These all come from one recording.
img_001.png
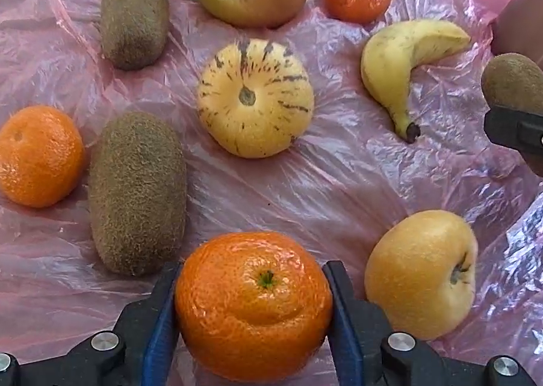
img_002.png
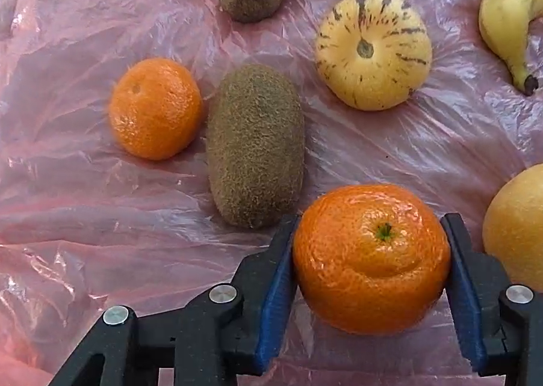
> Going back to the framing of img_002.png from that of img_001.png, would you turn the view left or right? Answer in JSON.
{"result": "left"}
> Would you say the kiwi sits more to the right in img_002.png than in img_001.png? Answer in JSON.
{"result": "yes"}
